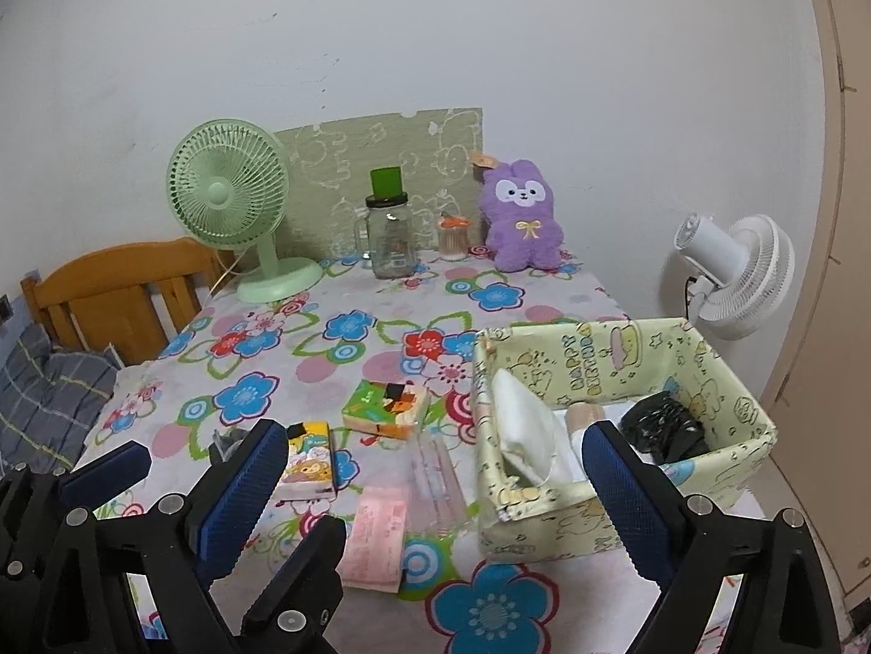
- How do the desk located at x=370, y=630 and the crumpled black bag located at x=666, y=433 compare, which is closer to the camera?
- the desk
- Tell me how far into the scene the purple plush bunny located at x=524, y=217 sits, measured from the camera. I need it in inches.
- about 24.8 in
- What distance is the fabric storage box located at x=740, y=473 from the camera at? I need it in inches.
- about 6.7 in
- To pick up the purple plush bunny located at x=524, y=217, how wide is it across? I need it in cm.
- about 13.7 cm
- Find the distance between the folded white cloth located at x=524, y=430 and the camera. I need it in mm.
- about 226 mm
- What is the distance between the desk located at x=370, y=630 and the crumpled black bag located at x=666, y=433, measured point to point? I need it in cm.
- about 26.2 cm
